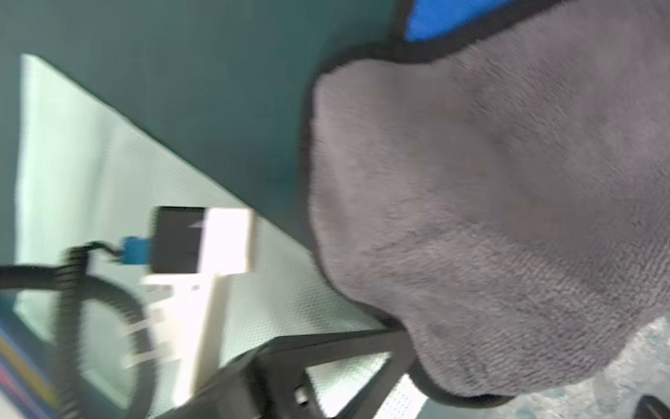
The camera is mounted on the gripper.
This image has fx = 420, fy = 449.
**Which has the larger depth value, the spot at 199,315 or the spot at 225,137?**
The spot at 225,137

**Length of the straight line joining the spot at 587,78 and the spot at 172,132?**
Roughly 0.246 m

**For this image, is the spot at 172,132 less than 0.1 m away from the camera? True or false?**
False

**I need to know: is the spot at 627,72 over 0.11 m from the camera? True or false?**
True

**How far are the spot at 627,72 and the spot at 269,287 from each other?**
Roughly 0.233 m

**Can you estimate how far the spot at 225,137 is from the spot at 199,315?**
Roughly 0.108 m

